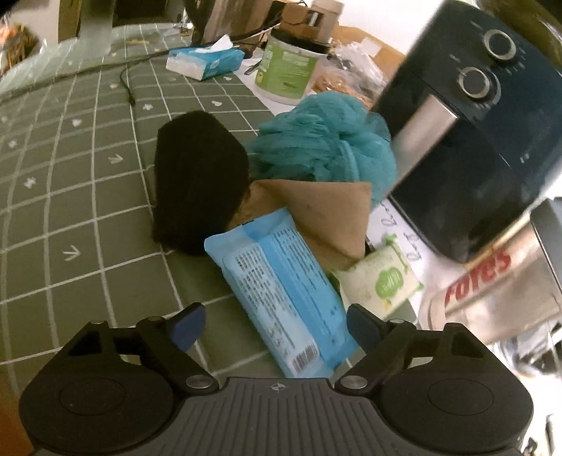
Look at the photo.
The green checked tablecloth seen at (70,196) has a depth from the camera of 173 mm.
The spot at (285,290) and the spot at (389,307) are 90 mm apart.
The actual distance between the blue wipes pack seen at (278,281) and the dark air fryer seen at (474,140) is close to 221 mm.
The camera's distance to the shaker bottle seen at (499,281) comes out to 140 mm.
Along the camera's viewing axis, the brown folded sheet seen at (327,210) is 186 mm out.
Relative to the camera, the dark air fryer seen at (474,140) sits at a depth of 182 mm.
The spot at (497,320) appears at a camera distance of 142 mm.
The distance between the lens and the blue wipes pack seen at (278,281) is 170 mm.
